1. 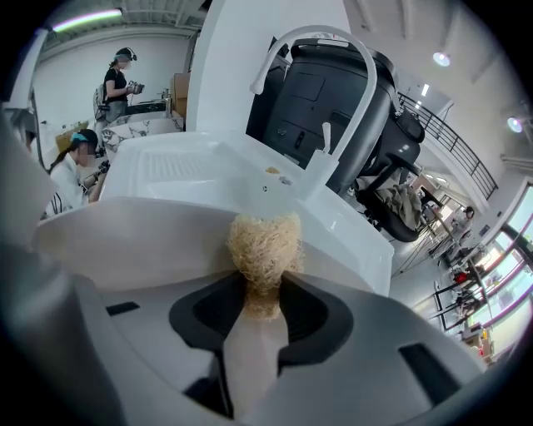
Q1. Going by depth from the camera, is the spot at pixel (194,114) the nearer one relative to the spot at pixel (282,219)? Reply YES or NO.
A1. NO

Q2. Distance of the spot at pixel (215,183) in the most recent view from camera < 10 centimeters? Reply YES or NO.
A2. NO

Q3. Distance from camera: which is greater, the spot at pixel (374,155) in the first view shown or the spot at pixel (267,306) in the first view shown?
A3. spot at pixel (374,155) in the first view shown

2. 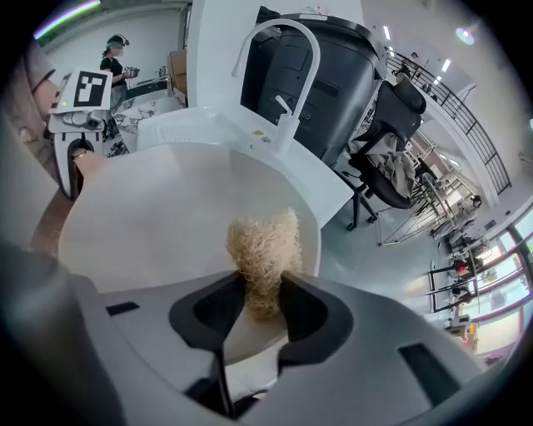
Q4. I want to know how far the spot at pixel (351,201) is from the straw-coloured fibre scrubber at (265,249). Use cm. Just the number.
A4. 133.0

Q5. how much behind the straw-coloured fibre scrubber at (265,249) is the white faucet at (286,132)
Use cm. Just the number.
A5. 23.1

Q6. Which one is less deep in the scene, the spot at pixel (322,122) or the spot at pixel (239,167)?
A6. spot at pixel (239,167)

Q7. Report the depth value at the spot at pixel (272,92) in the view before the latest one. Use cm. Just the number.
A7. 55.3

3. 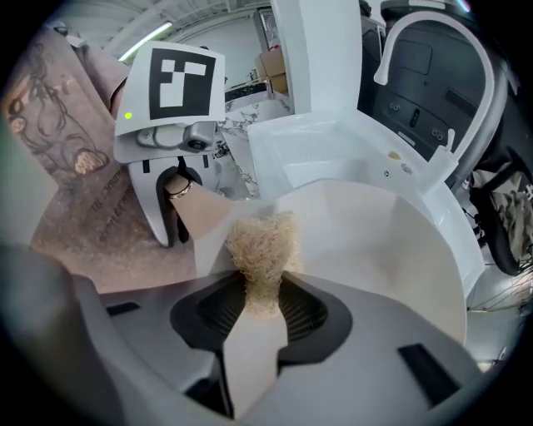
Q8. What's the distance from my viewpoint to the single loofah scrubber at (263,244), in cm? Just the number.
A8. 9.5

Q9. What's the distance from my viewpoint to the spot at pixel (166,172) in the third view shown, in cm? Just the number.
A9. 10.2

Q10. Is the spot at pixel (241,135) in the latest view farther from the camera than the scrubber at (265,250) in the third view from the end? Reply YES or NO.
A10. YES

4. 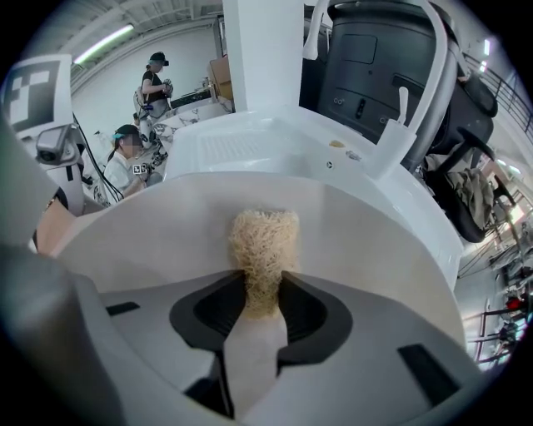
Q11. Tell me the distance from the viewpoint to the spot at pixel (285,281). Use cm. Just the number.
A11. 8.4

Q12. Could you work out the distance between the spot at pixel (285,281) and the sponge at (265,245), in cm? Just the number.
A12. 3.1

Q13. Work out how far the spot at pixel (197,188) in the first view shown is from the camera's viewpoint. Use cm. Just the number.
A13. 30.0

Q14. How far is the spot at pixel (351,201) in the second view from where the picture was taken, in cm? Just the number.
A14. 110.2

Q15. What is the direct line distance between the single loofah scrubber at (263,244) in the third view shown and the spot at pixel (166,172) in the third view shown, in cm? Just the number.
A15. 11.5

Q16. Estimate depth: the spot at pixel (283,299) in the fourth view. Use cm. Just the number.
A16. 8.6

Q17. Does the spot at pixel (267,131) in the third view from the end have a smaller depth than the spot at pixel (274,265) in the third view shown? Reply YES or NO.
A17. NO

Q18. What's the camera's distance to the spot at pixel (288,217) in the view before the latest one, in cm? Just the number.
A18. 10.8

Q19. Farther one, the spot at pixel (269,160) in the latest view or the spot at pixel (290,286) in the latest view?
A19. spot at pixel (269,160) in the latest view

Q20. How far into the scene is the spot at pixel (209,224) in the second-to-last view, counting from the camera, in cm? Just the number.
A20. 10.7

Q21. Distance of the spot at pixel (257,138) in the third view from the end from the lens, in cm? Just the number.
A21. 41.7

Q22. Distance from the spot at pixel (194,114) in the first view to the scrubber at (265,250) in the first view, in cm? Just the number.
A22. 57.2

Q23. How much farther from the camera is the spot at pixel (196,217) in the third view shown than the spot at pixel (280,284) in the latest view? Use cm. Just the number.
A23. 2.0

